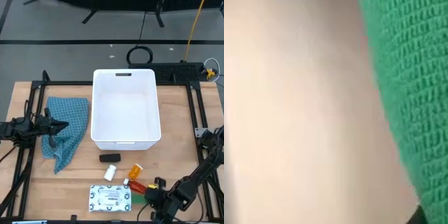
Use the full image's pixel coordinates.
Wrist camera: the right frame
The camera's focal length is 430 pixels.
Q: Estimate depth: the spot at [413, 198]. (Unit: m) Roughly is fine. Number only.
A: 0.14
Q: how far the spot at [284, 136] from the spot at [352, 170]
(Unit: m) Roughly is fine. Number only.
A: 0.03
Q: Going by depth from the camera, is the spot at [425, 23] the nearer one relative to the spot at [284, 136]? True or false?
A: true
